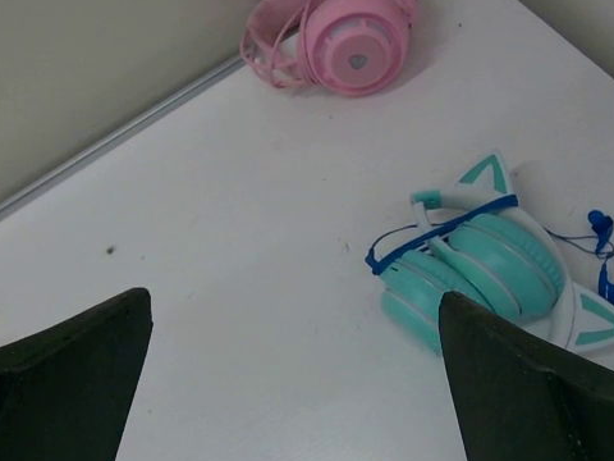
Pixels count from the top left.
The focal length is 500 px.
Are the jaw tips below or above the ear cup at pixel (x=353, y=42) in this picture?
Below
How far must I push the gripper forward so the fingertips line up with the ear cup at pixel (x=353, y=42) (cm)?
37
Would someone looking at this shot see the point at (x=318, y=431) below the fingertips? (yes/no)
Yes
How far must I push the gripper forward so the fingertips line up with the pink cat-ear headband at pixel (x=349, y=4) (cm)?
39
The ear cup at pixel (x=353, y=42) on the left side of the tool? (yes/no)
No
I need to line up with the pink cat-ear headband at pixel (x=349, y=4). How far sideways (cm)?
4 right
